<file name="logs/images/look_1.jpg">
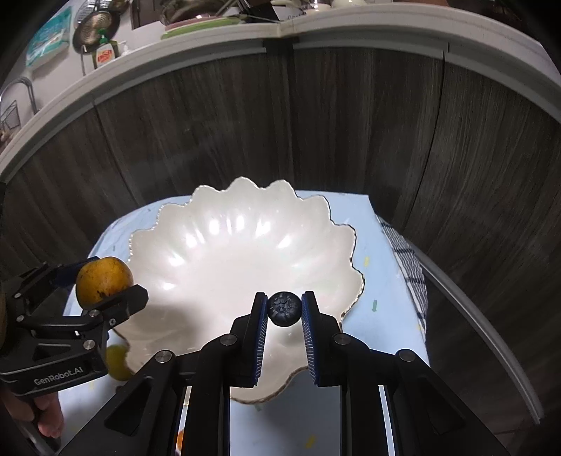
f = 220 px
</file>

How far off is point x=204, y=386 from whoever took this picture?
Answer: 4.9 cm.
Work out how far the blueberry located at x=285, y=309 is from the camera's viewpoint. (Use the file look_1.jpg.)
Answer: 11.7 cm.
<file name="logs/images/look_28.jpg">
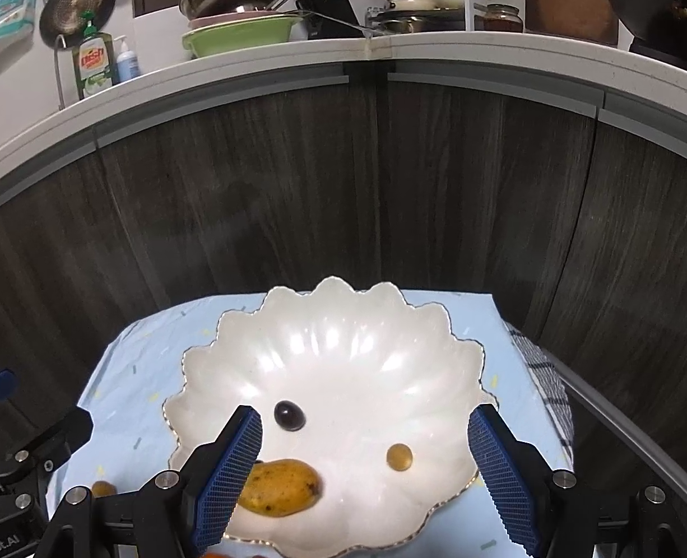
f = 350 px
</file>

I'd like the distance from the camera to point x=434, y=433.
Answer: 27.3 cm.
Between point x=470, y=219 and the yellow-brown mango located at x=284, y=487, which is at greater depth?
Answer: Point x=470, y=219.
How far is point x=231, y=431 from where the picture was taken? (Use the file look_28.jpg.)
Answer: 9.4 cm.
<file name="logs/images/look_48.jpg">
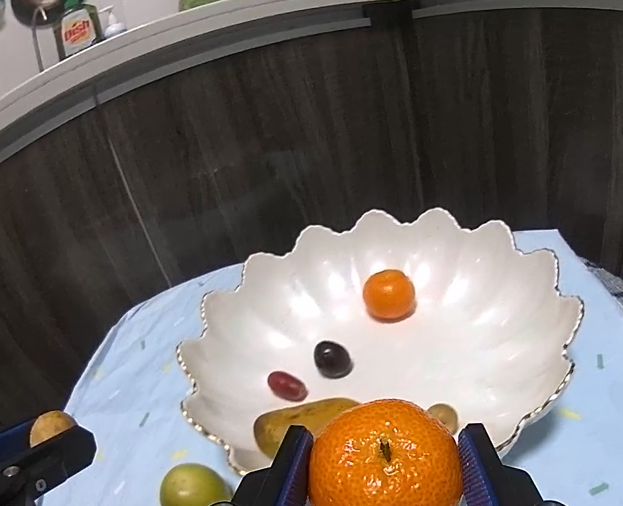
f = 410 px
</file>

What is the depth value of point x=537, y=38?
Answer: 35.4 cm.
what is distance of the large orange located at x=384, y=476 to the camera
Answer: 8.8 cm.
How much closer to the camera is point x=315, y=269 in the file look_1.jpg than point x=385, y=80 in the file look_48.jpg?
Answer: 34.6 cm.
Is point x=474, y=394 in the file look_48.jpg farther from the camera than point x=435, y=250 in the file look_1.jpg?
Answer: No.
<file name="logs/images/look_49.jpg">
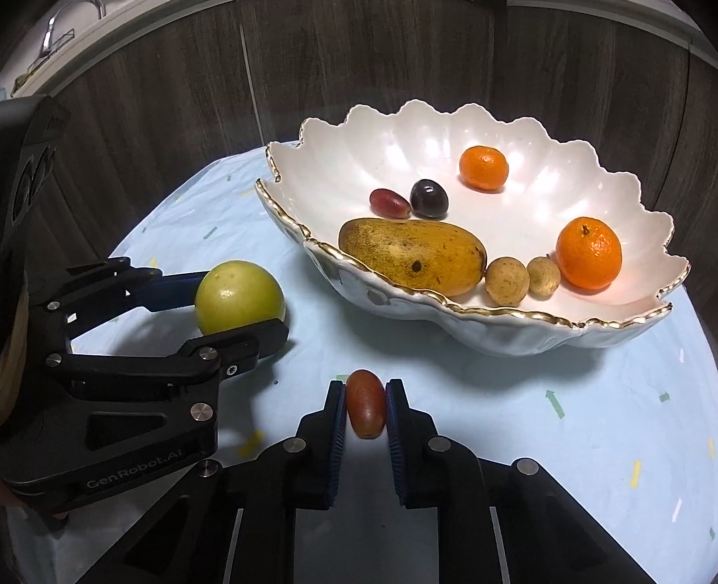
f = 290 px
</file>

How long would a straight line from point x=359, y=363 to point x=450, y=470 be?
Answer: 8.0 cm.
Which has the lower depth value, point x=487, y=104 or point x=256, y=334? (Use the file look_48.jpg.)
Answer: Point x=256, y=334.
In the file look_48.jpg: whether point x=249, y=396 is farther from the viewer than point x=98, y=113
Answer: No.
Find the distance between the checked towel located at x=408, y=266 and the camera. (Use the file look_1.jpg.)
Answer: 25.8 cm.
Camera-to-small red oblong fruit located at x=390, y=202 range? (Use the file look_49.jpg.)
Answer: 19.7 cm.
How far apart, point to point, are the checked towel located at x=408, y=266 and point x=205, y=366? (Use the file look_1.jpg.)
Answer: 27.9 cm.
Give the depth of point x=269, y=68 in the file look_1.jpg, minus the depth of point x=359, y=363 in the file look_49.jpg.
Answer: 24.9 cm.
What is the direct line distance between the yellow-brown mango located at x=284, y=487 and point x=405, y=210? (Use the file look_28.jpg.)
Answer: 48.6 cm.
